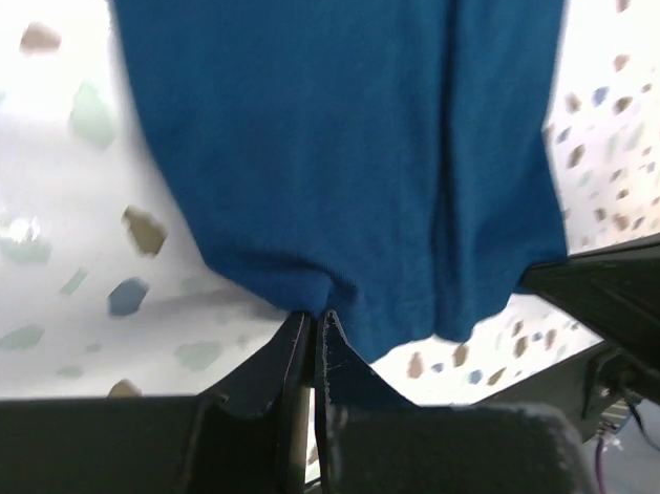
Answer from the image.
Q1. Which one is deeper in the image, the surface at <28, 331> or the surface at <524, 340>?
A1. The surface at <524, 340>.

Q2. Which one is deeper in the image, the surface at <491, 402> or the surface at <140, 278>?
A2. The surface at <491, 402>.

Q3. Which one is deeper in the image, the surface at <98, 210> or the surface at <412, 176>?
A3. The surface at <412, 176>.

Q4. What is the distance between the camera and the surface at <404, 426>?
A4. 3.2cm.

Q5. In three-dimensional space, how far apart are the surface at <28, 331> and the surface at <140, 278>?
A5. 3.9cm.

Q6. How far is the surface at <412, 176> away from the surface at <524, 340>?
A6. 18.8cm.

